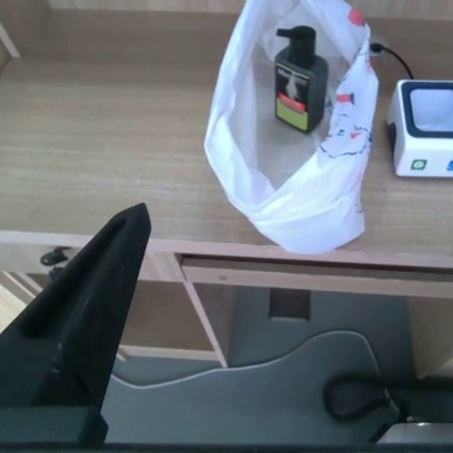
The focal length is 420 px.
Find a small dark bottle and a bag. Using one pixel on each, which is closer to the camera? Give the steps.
Small dark bottle: pixel (302, 68), depth: about 49.6 cm
Bag: pixel (313, 183), depth: about 39.6 cm
Comparison: 39.6 < 49.6
Closer to the camera: bag
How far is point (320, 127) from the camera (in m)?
0.575
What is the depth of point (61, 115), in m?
0.598
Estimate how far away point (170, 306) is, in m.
1.072
